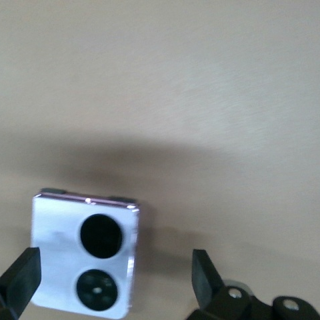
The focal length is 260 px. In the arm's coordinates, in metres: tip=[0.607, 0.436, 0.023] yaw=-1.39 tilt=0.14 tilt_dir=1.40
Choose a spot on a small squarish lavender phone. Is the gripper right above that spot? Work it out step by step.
Small squarish lavender phone: pixel (85, 256)
Spot straight below the gripper: (121, 247)
Error right in the picture ≈ -0.026 m
Error up in the picture ≈ -0.009 m
Picture right, in the arm's axes = (cos(yaw), sin(yaw)) = (cos(-1.39), sin(-1.39)) = (0.180, -0.984)
Picture up, in the arm's axes = (-sin(yaw), cos(yaw)) = (0.984, 0.180)
Move = error right × picture right + error up × picture up = -0.026 × (0.180, -0.984) + (-0.009) × (0.984, 0.180) = (-0.014, 0.024) m
New position = tip + move = (0.607, 0.436) + (-0.014, 0.024) = (0.593, 0.460) m
Distance to move = √((-0.014)² + 0.024²) = 0.028 m
Lined up (within 0.02 m)? 0.028 ≥ 0.02, so no
